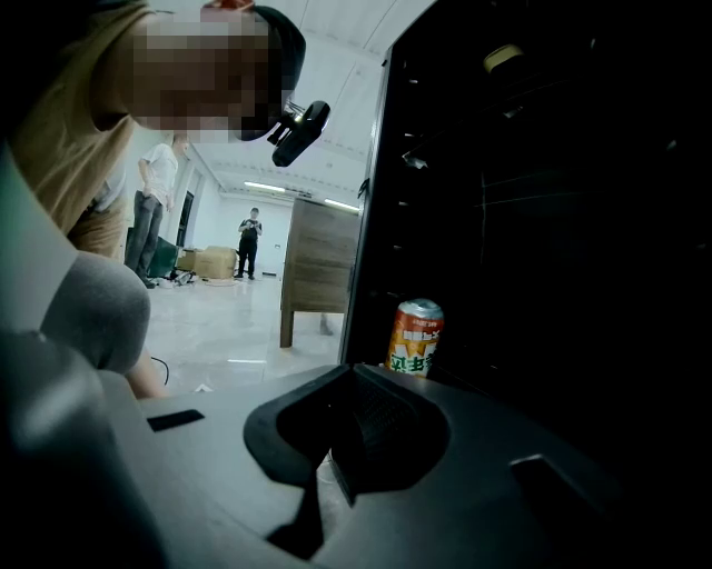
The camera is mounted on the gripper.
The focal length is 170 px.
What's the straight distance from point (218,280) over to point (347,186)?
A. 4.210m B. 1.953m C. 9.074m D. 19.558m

A.

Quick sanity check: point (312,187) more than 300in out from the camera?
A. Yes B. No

B.

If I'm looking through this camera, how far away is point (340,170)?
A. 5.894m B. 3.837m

B.

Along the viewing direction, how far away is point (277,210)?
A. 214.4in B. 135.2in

A.

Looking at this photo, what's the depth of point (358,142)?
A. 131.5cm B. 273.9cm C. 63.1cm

B.

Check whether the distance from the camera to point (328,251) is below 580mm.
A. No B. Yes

A.

